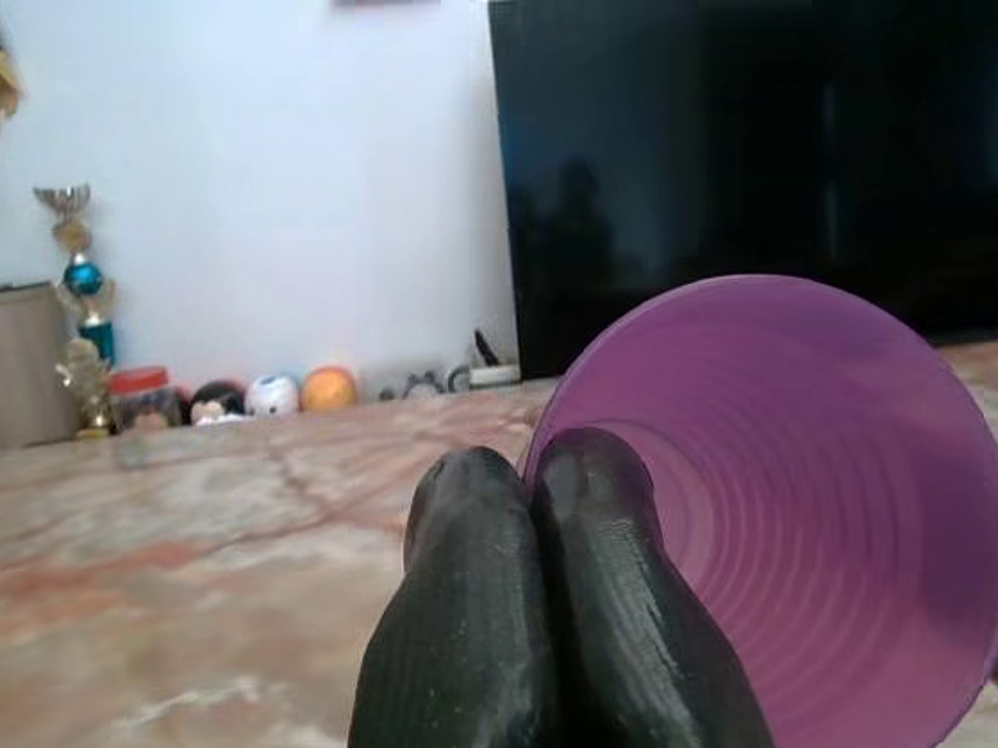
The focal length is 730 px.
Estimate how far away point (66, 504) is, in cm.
62.7
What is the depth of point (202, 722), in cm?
31.4
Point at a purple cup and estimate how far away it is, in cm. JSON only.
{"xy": [820, 456], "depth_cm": 13.7}
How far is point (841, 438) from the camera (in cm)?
13.1
